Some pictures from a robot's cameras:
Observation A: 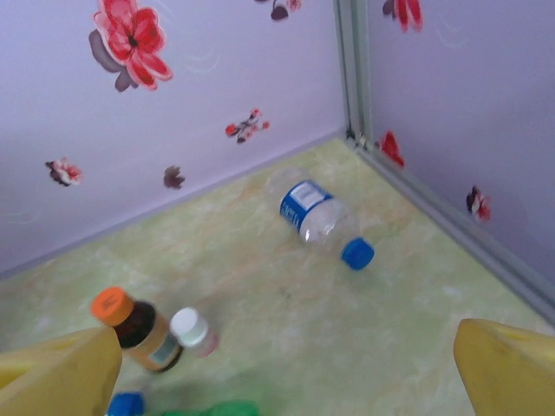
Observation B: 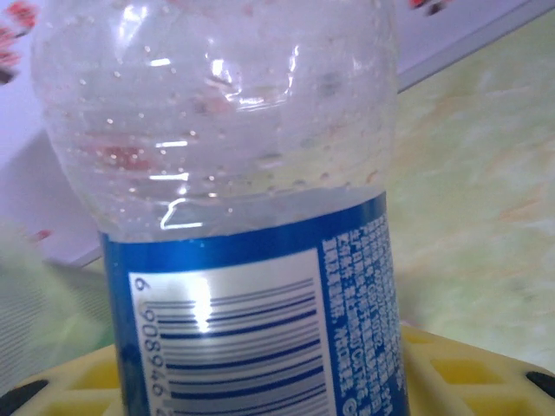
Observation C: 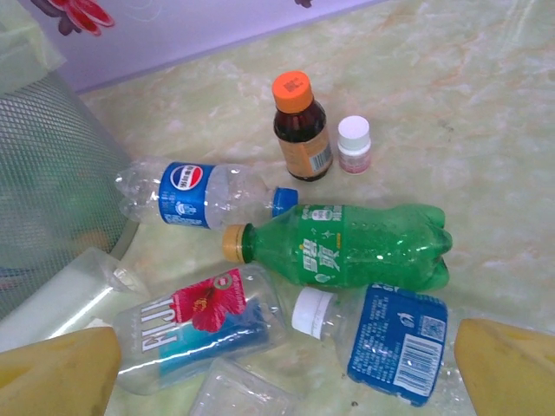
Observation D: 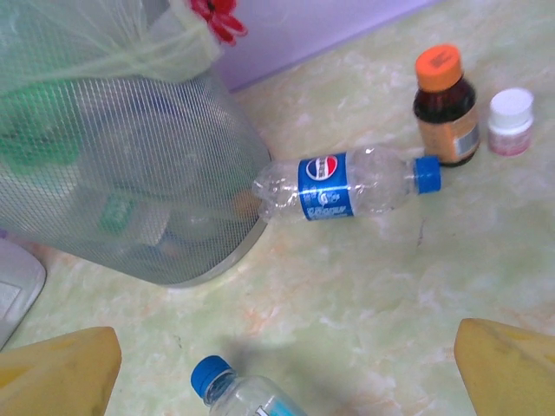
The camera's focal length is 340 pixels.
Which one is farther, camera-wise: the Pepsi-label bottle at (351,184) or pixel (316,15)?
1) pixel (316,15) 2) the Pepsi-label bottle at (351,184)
1) pixel (316,15)

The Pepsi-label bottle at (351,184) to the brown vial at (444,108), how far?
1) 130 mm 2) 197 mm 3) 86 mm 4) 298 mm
3) 86 mm

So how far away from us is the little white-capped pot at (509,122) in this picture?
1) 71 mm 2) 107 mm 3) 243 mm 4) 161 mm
3) 243 mm

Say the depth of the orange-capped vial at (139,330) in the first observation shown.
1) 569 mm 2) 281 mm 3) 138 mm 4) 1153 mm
2) 281 mm

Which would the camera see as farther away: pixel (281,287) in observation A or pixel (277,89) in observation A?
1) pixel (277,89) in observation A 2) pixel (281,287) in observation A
1) pixel (277,89) in observation A

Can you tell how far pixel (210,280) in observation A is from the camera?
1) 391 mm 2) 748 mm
1) 391 mm

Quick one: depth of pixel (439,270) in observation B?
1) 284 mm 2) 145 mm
1) 284 mm

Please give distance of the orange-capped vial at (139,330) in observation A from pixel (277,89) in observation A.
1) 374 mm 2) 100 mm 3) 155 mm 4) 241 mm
1) 374 mm

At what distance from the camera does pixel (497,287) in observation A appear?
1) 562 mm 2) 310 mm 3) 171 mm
2) 310 mm

